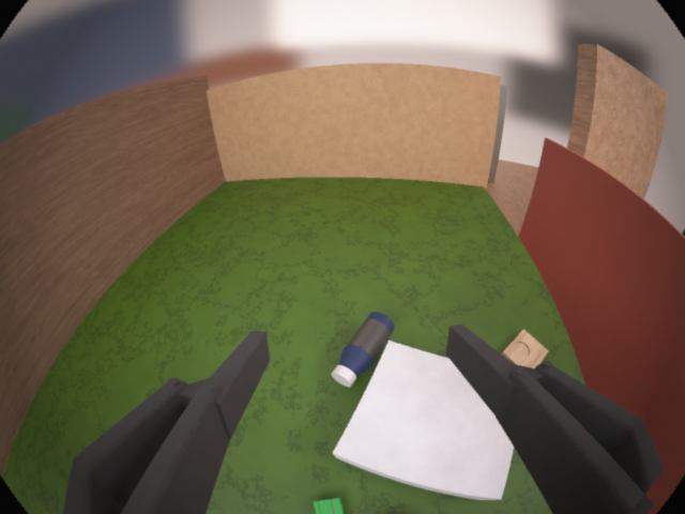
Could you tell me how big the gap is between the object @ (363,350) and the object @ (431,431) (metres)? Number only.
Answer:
0.008
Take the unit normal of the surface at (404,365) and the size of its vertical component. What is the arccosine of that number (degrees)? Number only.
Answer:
0
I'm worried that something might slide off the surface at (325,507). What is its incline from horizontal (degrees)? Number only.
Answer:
0
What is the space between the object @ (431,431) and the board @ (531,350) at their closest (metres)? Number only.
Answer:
0.039
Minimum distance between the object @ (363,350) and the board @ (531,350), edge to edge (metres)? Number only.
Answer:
0.174
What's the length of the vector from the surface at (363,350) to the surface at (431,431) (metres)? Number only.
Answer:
0.133
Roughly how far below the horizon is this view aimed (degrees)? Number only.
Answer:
38
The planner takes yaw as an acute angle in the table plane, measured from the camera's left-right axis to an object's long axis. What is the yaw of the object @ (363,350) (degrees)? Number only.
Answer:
57
